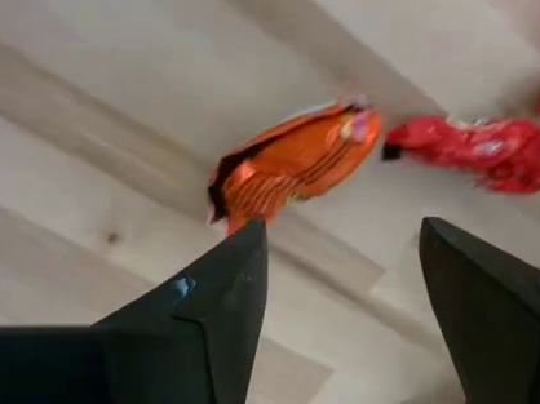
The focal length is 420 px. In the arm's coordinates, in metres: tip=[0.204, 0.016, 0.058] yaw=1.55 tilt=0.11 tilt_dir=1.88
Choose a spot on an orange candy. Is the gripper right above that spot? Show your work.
Orange candy: at (291, 165)
Going straight down, the gripper lands at: (329, 177)
Error right in the image ~ -0.014 m
Error up in the image ~ 0.004 m
Image right, in the arm's axes = (cos(yaw), sin(yaw)) = (cos(1.55), sin(1.55)) = (0.021, 1.000)
Image up, in the arm's axes = (-sin(yaw), cos(yaw)) = (-1.000, 0.021)
Move = error right * image right + error up * image up = -0.014 * (0.021, 1.000) + 0.004 * (-1.000, 0.021) = (-0.004, -0.014) m
Target = tip + move = (0.204, 0.016) + (-0.004, -0.014) = (0.200, 0.002) m
Distance to move = sqrt((-0.004)**2 + (-0.014)**2) = 0.015 m
Lined up (within 0.02 m)? 0.015 < 0.02, so yes
